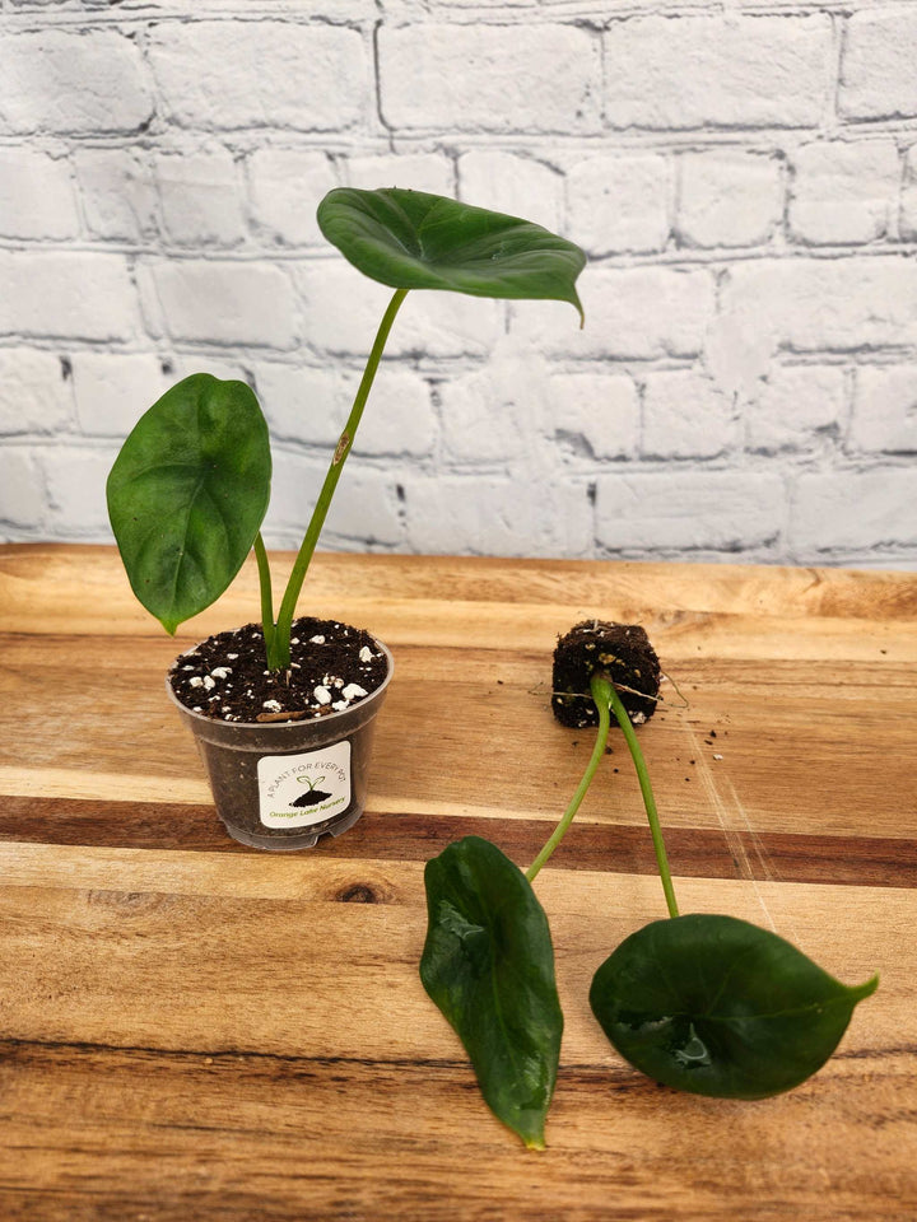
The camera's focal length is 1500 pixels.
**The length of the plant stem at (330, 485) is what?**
close to 0.116 metres

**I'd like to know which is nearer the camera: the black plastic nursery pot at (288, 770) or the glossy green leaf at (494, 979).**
The glossy green leaf, it seems.

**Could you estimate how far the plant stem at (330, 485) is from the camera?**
Depth: 0.428 metres.

